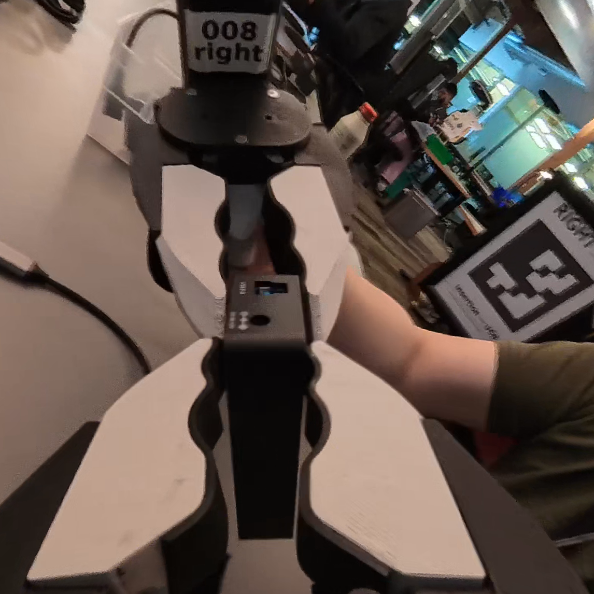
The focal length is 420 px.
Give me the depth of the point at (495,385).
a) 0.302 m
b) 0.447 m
b
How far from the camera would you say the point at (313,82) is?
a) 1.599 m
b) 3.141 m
a
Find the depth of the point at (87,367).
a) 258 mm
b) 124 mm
a
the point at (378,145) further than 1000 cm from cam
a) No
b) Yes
a
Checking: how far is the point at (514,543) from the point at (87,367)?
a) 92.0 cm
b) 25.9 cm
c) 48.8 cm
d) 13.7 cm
b
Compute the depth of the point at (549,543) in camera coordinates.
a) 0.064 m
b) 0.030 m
a
